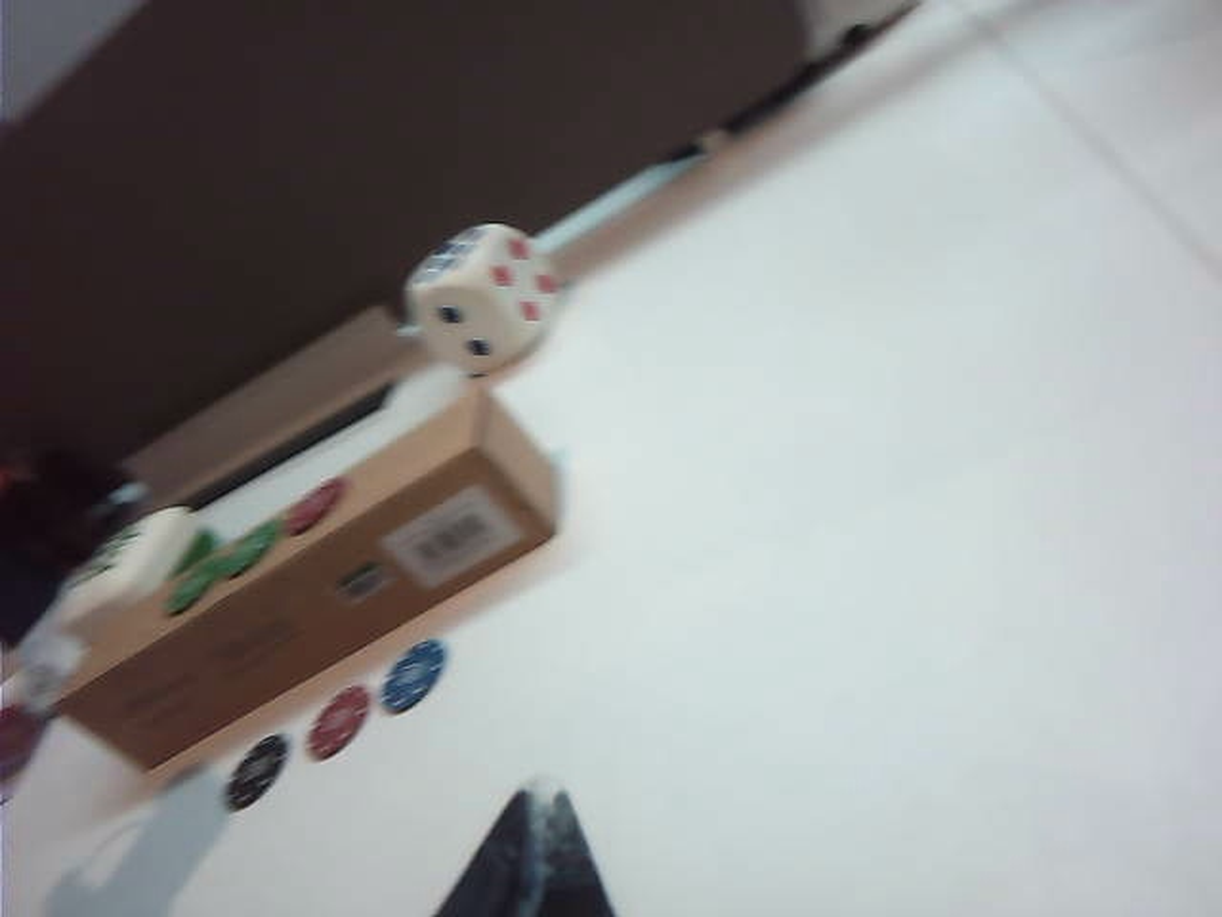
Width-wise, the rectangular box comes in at 0.070m.
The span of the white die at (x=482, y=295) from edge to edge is 0.110m.
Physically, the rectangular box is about 0.297m in length.
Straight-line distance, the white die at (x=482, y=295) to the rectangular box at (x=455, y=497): 0.230m.
